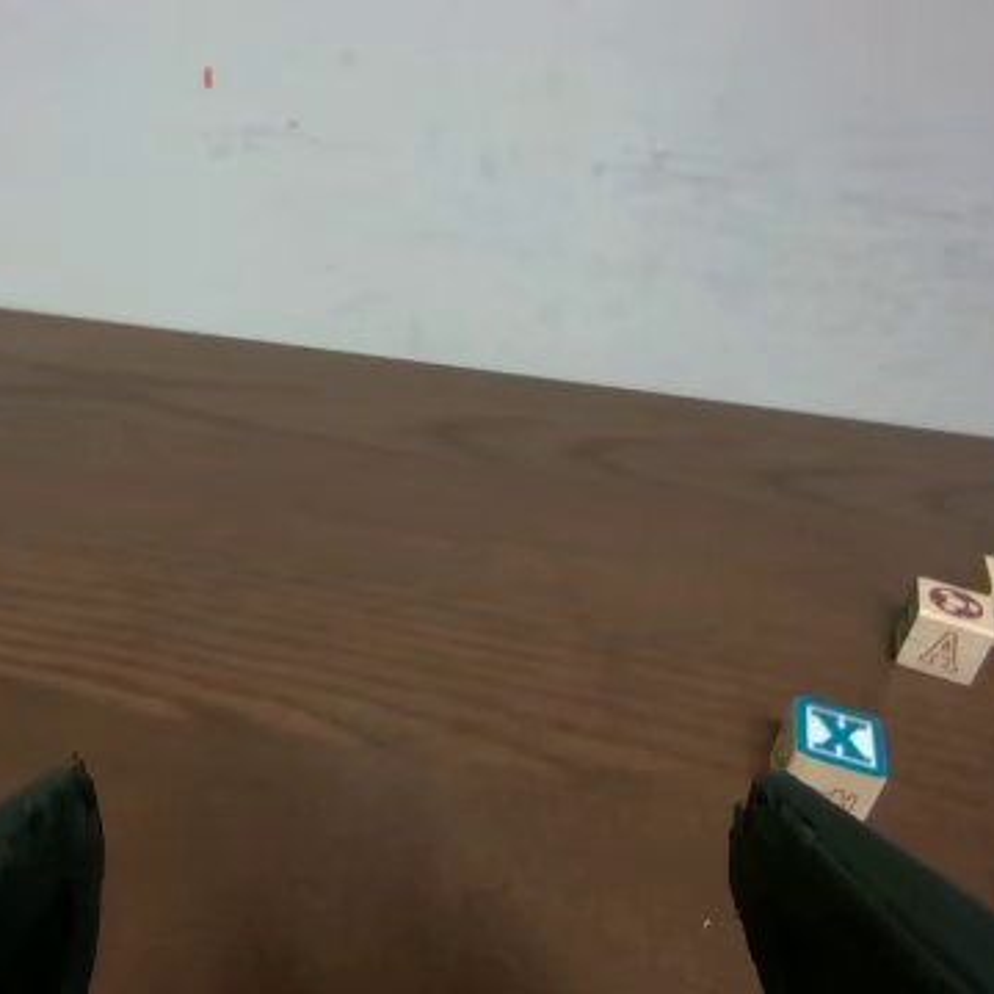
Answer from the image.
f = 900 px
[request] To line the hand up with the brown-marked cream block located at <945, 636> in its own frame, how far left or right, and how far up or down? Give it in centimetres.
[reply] Go 21.8 cm to the right and 14.2 cm down.
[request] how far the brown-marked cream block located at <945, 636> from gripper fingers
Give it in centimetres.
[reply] 35.2 cm in a straight line.
